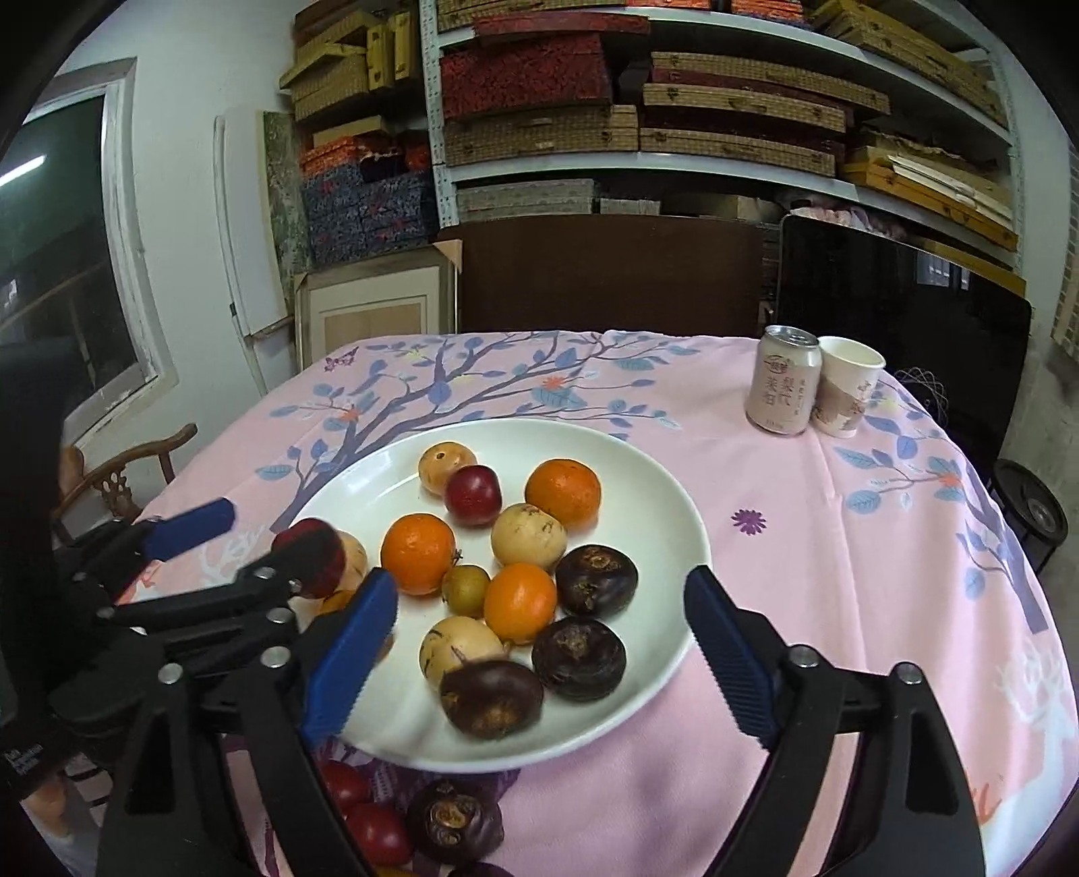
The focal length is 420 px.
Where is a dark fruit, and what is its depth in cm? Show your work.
Pixel: (593, 577)
Opposite edges: (554, 576), (637, 585)
Apparent span = sqrt((637 - 554)^2 + (585 - 576)^2) = 83 px
True span ≈ 4.2 cm
Distance from the camera = focal length * true span / apparent span = 420 * 4.2 / 83 = 21.3 cm
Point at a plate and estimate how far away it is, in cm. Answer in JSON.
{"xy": [649, 519], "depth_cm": 24.9}
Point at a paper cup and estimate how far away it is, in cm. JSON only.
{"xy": [852, 366], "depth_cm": 28.6}
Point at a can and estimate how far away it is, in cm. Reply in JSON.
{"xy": [781, 397], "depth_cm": 32.2}
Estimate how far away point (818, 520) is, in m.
0.25
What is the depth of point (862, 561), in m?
0.21
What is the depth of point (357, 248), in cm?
121.1
